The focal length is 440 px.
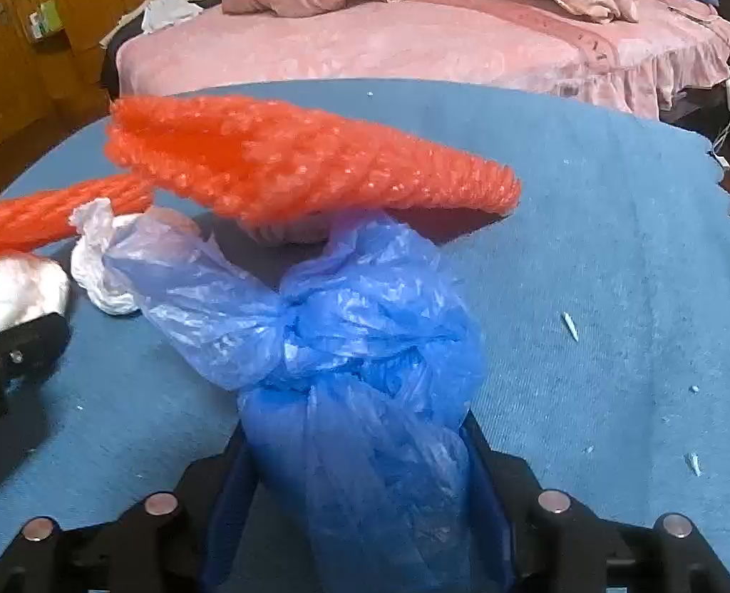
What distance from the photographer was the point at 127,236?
0.103 meters

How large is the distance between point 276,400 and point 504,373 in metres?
0.075

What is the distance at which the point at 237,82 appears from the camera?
0.499 metres

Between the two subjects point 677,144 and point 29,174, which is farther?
point 29,174

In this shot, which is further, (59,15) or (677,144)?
(59,15)

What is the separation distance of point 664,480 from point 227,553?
0.121 m

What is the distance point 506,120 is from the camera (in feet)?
0.839

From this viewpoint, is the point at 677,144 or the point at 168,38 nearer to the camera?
the point at 677,144

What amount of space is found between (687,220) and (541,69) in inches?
19.21

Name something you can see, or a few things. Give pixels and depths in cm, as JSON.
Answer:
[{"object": "knotted blue plastic bag", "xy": [356, 427], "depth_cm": 9.2}]

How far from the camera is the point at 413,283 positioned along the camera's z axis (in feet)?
0.351

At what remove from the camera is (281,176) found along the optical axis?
94mm

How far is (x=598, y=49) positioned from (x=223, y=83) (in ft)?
2.069

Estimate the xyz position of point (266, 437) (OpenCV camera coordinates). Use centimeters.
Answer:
(-2.3, 3.3, 9.7)

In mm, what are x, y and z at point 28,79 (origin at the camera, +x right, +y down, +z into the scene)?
(-2403, -1586, 2158)

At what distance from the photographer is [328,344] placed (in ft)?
0.331

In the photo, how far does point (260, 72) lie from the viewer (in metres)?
0.517

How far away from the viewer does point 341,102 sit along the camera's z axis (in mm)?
298
